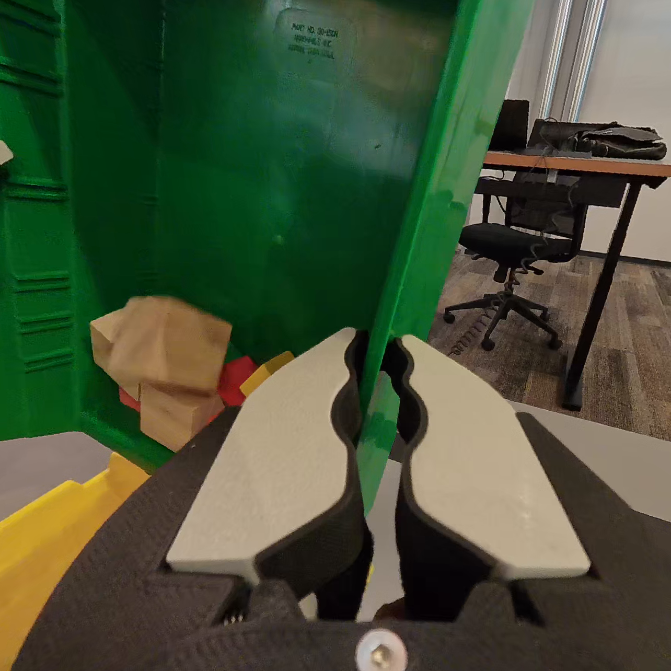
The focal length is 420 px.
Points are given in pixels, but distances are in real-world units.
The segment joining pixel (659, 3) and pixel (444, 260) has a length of four hundred sixty centimetres.
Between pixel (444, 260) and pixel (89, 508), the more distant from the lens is pixel (89, 508).
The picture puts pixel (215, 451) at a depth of eight centimetres.
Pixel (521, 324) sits two hundred forty-nine centimetres from the camera.
